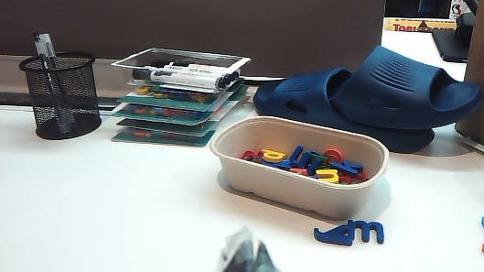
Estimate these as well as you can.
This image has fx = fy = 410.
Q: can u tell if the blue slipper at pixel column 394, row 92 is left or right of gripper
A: Right
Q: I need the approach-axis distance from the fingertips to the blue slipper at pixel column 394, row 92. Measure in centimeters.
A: 38.2 cm
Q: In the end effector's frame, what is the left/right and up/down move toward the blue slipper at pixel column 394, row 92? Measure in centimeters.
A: Right 12.9 cm; down 19.0 cm
